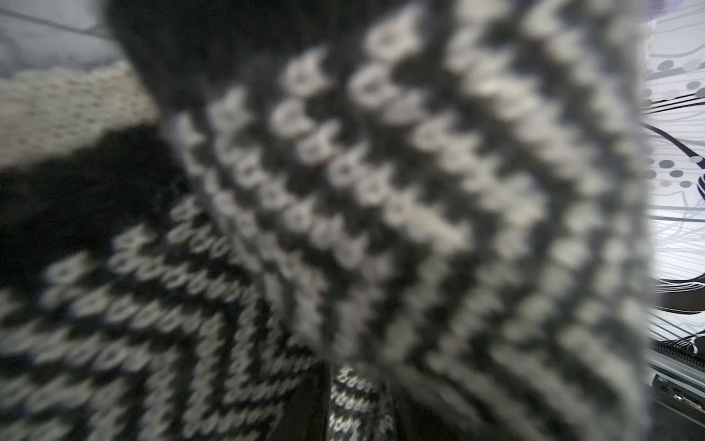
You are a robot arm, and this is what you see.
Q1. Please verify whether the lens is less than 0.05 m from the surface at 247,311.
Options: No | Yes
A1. No

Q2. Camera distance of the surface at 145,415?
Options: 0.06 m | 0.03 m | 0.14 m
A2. 0.06 m

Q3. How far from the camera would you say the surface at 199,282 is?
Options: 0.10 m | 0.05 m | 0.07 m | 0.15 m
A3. 0.07 m

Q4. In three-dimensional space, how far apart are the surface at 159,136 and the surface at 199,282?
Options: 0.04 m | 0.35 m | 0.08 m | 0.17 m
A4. 0.04 m

